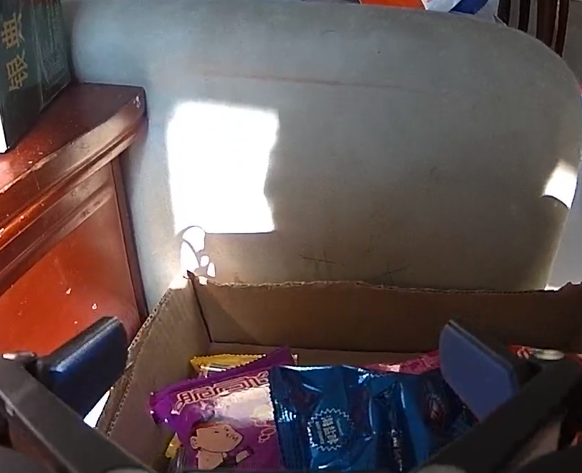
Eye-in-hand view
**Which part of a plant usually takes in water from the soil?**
The roots

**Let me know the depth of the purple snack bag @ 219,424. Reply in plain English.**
From where the picture was taken, the purple snack bag @ 219,424 is about 24.5cm away.

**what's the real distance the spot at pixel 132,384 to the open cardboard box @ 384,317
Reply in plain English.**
The Euclidean distance from the spot at pixel 132,384 to the open cardboard box @ 384,317 measures 17.1cm.

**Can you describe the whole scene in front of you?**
An open cardboard box holding shiny snack packets in purple, blue, yellow and red sits in front of a large grey surface with rounded upper corners. Reddish-brown wooden furniture stands on the left with a dark item on top of it. Bright patches of sunlight fall on the grey surface, and my gripper's fingers show at the lower left and right.

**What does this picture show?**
It shows a gripper held over an open cardboard box of colourful, shiny snack packets.

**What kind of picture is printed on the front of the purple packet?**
A cartoon character

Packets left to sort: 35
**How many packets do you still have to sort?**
I still have 35 packets to sort.

